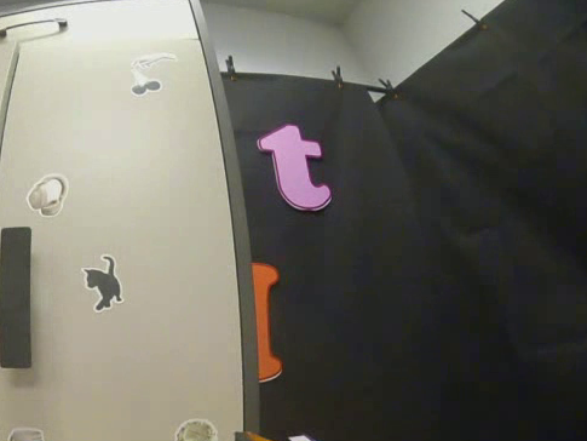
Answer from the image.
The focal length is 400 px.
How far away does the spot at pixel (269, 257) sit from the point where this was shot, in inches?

36.8 in.

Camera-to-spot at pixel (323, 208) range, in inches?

41.3 in.

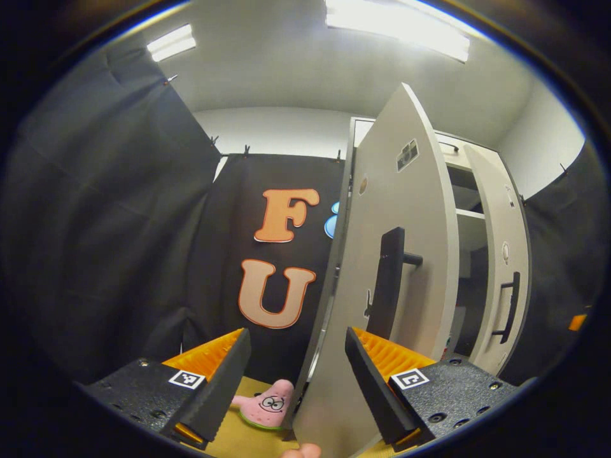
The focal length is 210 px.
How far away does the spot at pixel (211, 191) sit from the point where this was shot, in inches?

37.5 in.

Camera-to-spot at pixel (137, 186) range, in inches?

20.0 in.

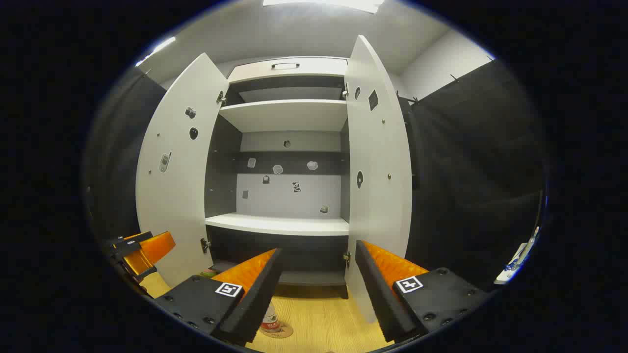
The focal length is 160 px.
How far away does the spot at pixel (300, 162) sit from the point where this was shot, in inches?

29.7 in.

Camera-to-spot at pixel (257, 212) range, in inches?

28.9 in.

